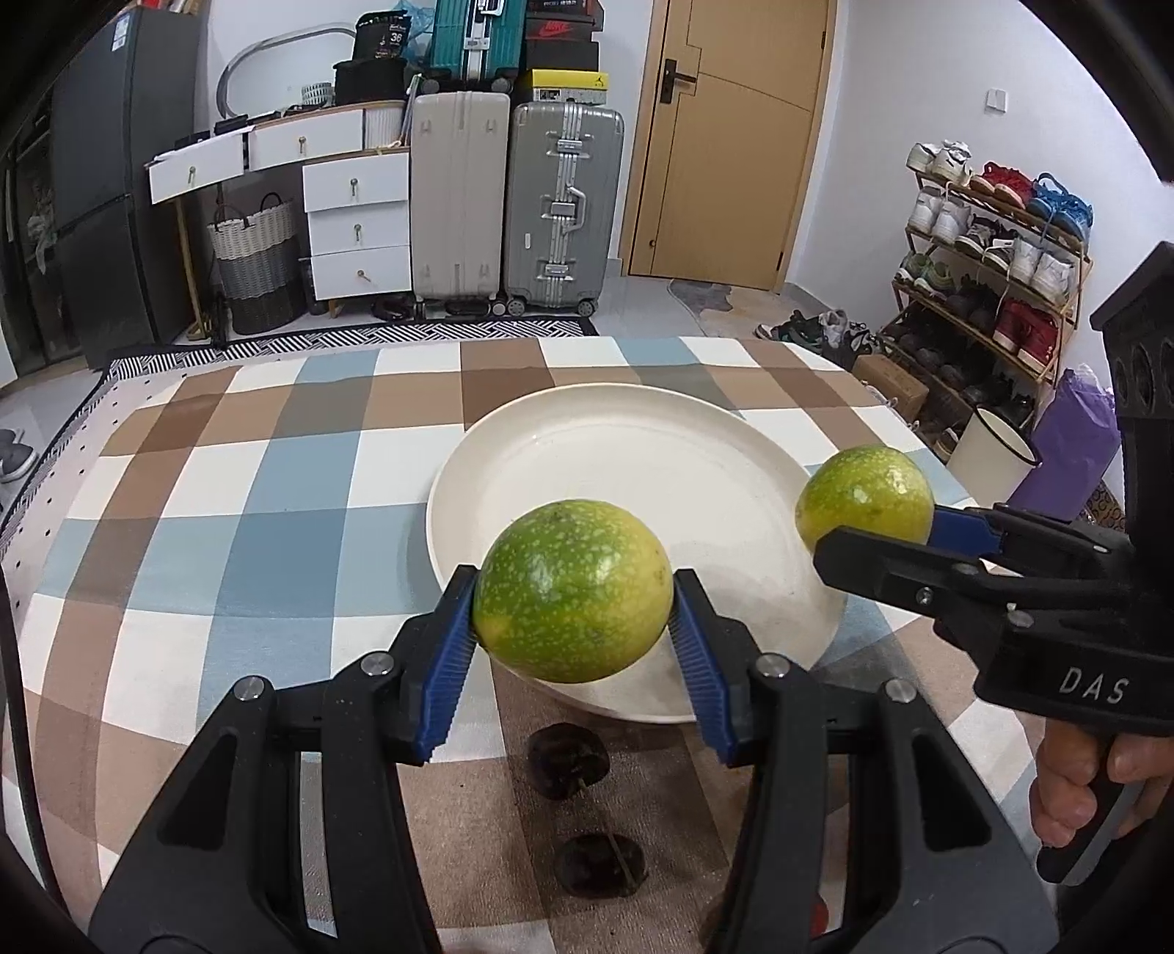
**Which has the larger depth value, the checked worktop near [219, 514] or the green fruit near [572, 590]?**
The checked worktop

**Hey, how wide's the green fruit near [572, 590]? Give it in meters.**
0.046 m

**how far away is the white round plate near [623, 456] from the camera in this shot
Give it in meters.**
0.316 m

